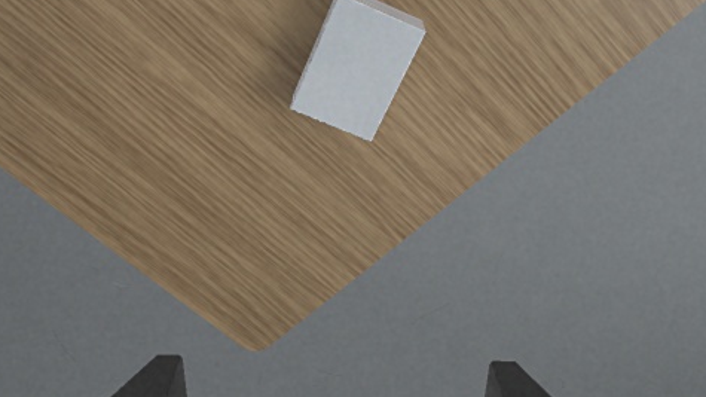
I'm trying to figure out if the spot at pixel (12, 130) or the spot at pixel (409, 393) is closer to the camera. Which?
spot at pixel (12, 130)

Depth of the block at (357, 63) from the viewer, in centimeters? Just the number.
27.1

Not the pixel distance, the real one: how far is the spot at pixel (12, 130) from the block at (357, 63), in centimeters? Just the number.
16.9

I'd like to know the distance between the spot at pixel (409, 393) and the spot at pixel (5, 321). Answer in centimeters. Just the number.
23.1

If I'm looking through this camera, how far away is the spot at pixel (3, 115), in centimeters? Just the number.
30.5

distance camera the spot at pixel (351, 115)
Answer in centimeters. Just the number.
28.3

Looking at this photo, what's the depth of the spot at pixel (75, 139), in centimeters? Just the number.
31.1

